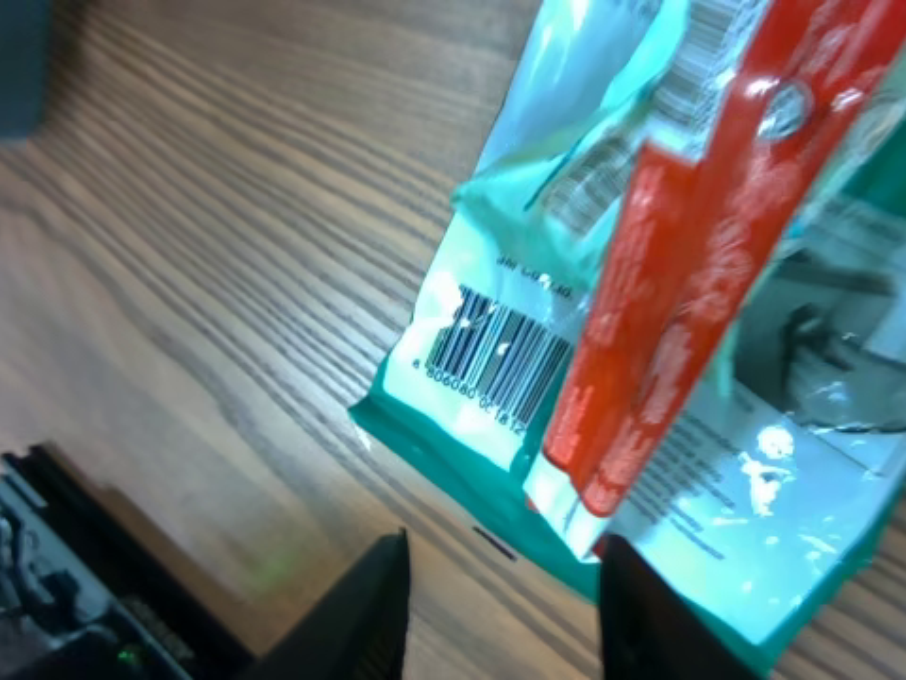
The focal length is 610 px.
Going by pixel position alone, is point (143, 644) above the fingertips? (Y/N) N.
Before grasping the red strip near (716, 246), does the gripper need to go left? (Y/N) N.
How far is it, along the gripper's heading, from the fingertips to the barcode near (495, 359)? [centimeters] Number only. 8.5
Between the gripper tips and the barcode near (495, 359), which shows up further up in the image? The barcode near (495, 359).
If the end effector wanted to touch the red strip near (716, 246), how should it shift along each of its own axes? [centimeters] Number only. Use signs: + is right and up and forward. 3.6, 4.3, 2.8
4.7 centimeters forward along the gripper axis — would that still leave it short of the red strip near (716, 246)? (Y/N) N.
